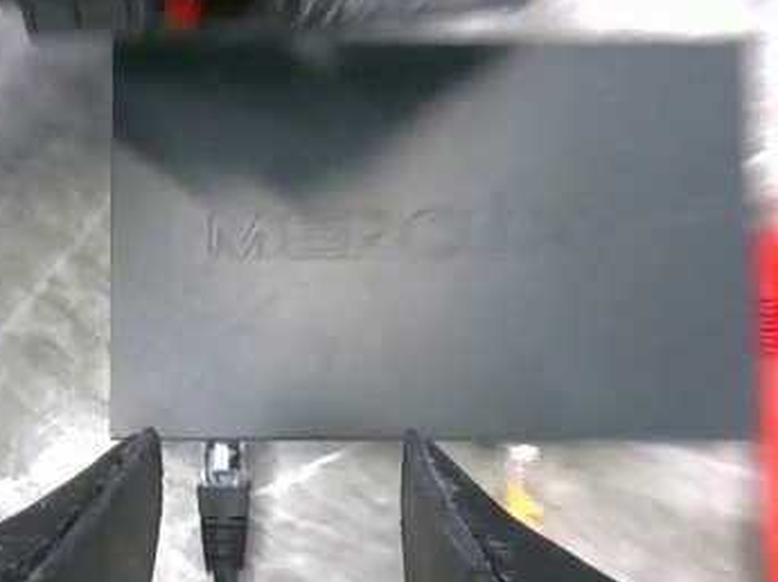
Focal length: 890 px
Which way, left or right, should the view swing so the shot moves off the switch at [427, 242] and onto the black plug at [224, 479]?
left
Which side edge of the frame is the black plug at [224, 479] farthest from: left or right?
right
Calling sorted(objects, key=lambda o: o.y) on pixel coordinates with y pointing down, which is last, the switch at [427, 242] or the black plug at [224, 479]?
the black plug
